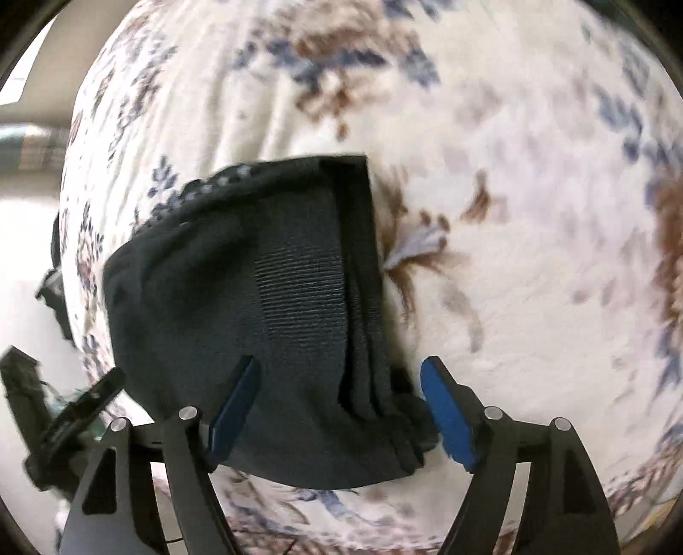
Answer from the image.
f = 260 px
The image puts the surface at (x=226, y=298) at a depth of 0.143 metres.
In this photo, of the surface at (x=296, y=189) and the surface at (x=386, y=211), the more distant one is the surface at (x=386, y=211).
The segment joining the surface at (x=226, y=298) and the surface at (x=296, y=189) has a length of 0.075 metres.
